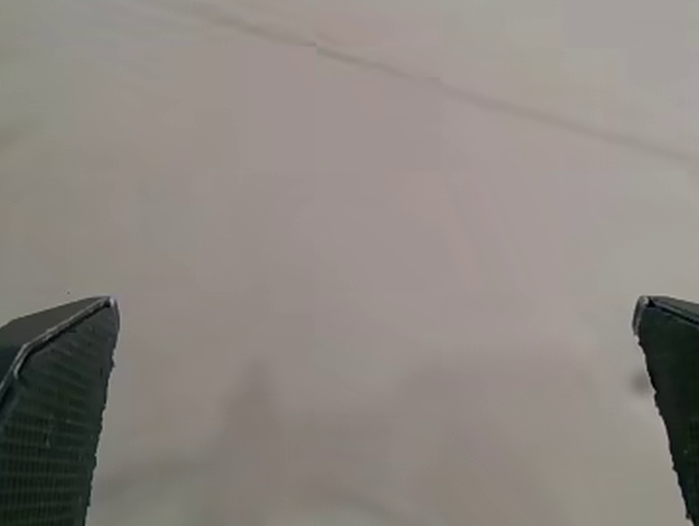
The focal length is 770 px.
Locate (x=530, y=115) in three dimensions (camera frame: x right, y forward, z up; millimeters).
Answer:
(60, 256, 49)

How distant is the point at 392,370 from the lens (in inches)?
7.14

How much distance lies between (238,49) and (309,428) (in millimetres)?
183

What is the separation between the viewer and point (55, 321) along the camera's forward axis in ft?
0.28

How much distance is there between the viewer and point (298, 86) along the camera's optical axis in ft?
0.92

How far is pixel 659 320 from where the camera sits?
99 millimetres

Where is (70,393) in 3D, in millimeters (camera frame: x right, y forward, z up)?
(-31, 83, -15)

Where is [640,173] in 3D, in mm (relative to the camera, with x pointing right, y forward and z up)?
(86, 230, 27)

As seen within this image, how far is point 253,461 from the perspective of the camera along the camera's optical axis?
16.6cm

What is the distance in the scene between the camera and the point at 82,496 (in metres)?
0.09

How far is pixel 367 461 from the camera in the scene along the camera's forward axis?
0.543ft

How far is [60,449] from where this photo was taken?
7.9cm

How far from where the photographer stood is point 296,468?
165 mm
